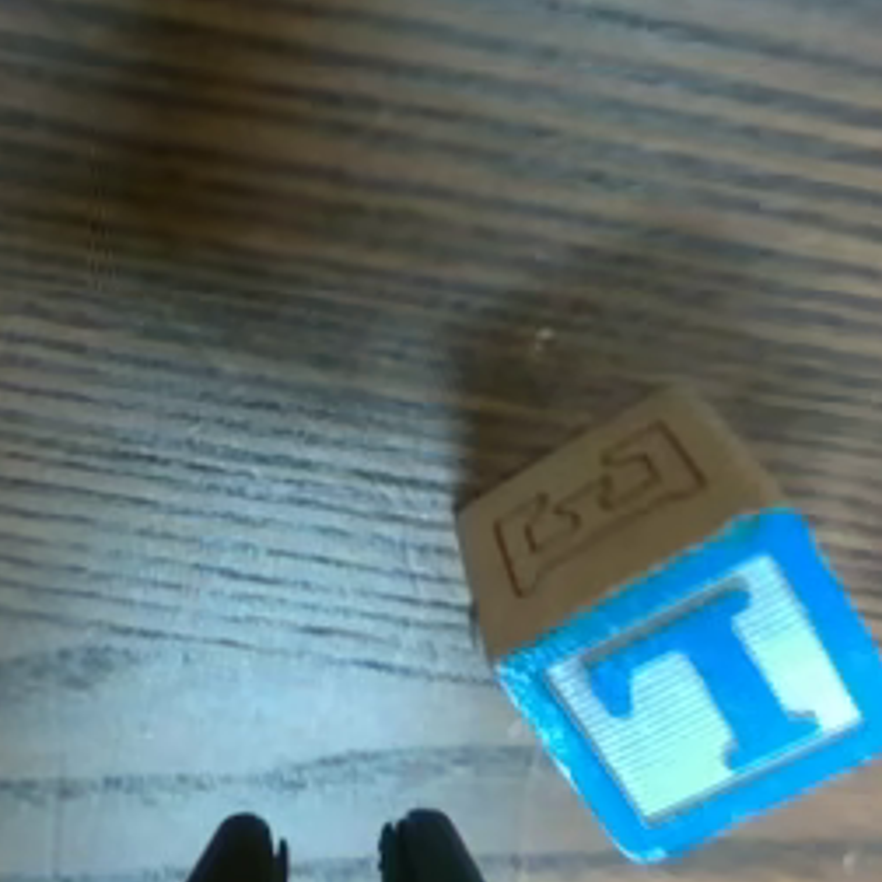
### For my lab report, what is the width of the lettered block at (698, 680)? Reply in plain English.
Around 2.9 cm across.

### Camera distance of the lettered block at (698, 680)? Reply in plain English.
About 10.3 cm.

